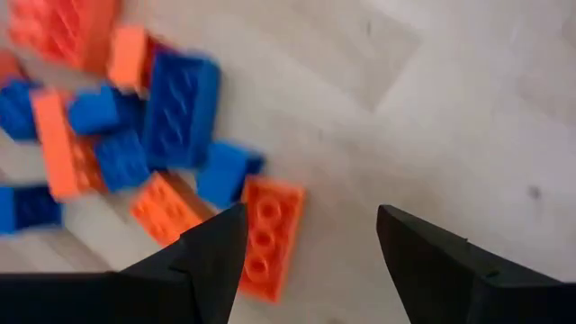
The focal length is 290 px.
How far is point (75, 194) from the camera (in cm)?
17.4
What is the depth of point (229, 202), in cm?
15.7
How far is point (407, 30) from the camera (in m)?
0.16
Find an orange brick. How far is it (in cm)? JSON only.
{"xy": [266, 236], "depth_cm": 15.9}
